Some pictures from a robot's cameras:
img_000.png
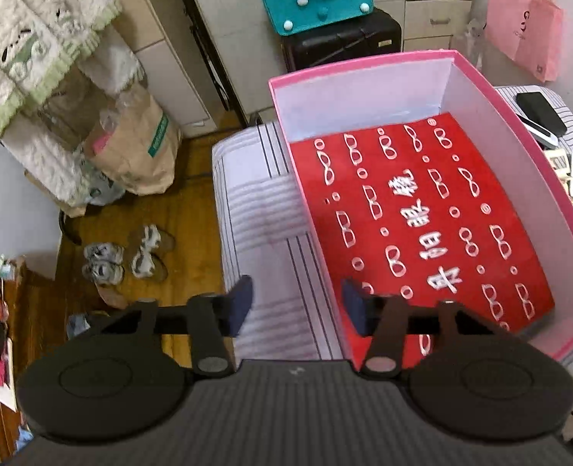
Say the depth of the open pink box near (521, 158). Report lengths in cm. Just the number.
18.6

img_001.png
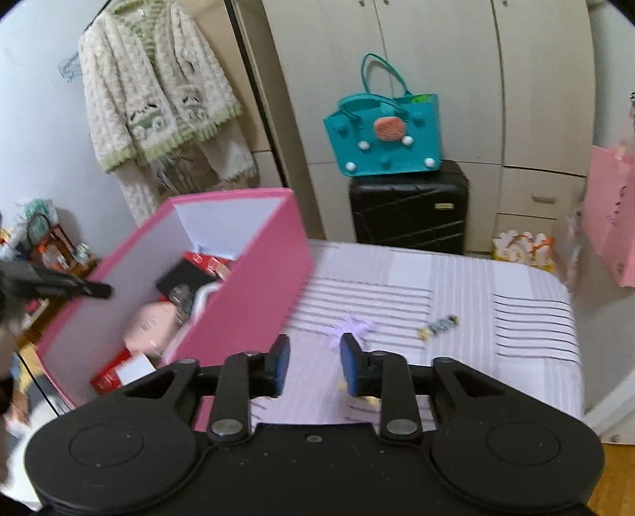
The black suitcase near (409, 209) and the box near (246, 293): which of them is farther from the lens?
black suitcase

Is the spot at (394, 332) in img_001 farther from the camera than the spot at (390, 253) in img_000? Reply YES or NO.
YES

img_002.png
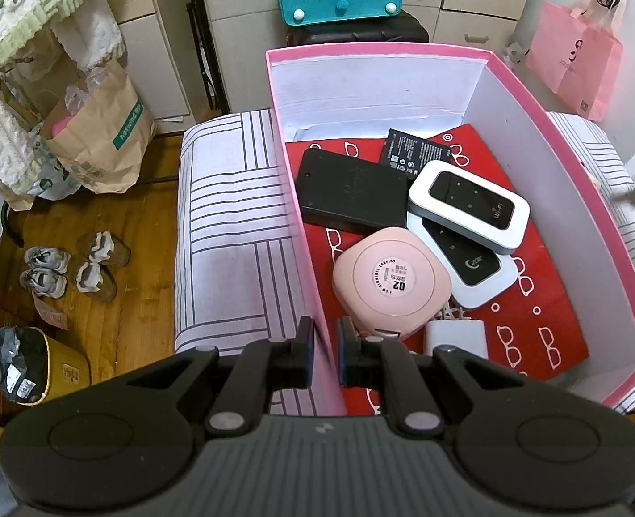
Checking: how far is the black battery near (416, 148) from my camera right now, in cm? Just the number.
28.3

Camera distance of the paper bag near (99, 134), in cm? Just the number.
72.0

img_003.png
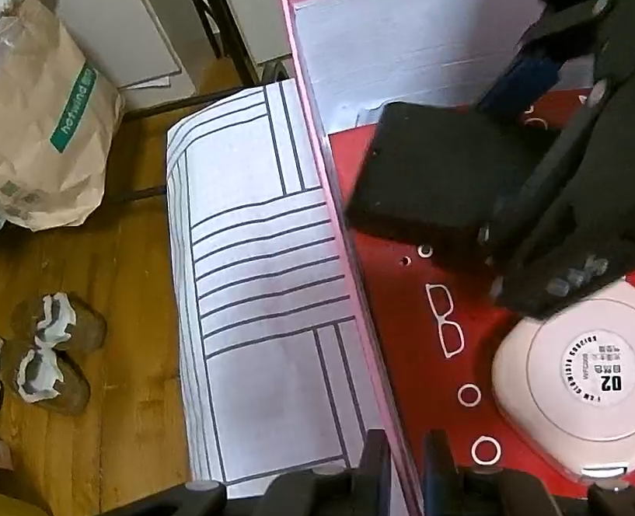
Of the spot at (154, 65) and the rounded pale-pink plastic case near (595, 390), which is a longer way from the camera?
spot at (154, 65)

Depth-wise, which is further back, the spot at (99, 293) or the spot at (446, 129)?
spot at (99, 293)

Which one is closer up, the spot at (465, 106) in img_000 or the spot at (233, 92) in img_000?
spot at (465, 106) in img_000

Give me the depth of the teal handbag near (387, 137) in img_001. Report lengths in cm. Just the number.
69.1

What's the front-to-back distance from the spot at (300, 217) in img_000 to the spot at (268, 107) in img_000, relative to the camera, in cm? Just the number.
80.0

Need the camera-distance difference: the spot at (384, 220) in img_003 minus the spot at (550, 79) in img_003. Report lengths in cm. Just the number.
3.1

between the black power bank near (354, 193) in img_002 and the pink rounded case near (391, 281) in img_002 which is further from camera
black power bank

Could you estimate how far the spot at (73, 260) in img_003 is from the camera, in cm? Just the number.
117.8

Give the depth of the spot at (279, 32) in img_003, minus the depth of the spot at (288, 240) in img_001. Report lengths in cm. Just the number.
76.0

